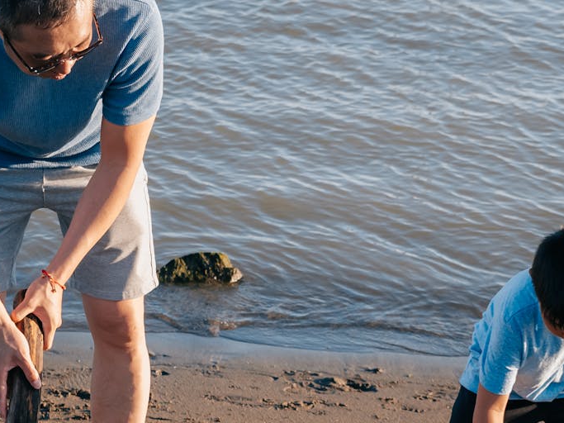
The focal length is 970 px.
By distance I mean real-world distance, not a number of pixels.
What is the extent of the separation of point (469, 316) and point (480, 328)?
1.90 metres

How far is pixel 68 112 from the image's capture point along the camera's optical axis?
9.02 feet

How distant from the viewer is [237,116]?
7583mm

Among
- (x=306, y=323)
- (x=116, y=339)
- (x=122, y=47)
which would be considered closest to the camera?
(x=122, y=47)

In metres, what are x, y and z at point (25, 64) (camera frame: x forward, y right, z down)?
(2.42, -0.64, -0.37)

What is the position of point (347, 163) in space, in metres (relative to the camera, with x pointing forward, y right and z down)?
(6.84, 0.46, -0.34)

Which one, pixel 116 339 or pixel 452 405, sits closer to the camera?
pixel 116 339

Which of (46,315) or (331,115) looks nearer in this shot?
(46,315)

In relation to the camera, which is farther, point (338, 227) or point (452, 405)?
point (338, 227)

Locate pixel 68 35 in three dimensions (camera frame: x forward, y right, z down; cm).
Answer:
(231, -51, -42)

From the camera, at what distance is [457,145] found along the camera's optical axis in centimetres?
713

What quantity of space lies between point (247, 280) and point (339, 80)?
3.36 metres

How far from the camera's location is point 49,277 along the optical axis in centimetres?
269

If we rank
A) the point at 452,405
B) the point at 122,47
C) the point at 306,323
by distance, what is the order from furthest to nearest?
1. the point at 306,323
2. the point at 452,405
3. the point at 122,47

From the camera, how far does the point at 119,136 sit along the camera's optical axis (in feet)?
8.95

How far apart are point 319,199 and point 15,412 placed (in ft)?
13.3

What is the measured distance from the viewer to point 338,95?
7.96m

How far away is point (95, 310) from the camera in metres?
3.12

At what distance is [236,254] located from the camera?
5660mm

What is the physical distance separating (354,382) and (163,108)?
4066mm

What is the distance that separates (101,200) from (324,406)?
1.62 m

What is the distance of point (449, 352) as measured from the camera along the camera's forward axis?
4.66 m

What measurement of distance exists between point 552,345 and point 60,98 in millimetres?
1613
